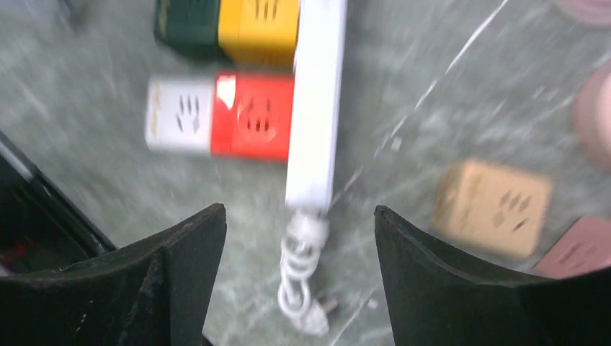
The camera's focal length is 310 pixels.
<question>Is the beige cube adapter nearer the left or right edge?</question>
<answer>Right.</answer>
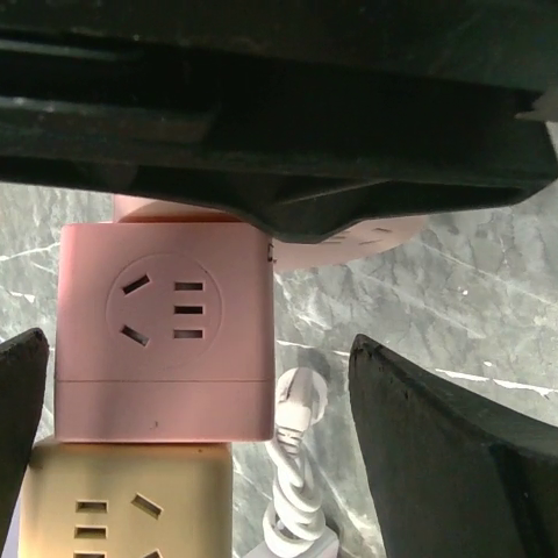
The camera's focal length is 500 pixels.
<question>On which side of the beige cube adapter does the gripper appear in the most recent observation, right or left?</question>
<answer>Right.</answer>
